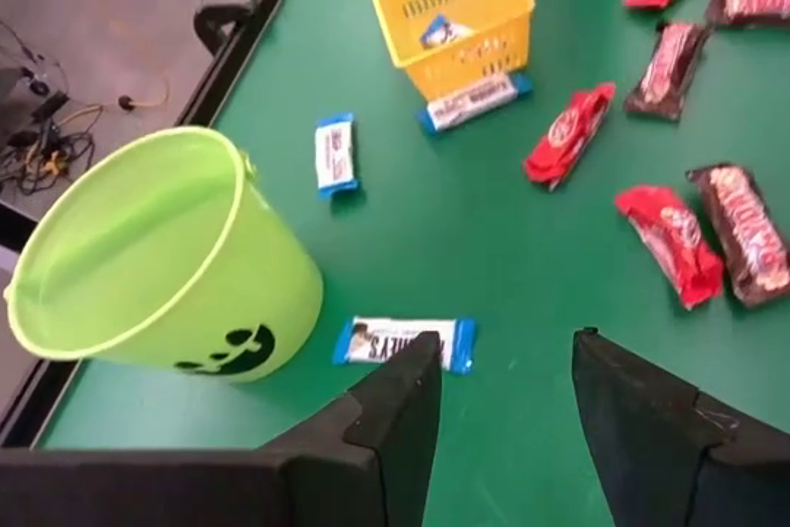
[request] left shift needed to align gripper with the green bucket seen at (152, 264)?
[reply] yes
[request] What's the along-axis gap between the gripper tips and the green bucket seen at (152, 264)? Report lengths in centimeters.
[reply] 21.6 cm
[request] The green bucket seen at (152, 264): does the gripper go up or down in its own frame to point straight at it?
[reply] down
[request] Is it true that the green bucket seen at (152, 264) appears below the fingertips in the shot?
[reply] no
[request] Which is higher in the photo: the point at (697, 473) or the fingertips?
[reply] the fingertips
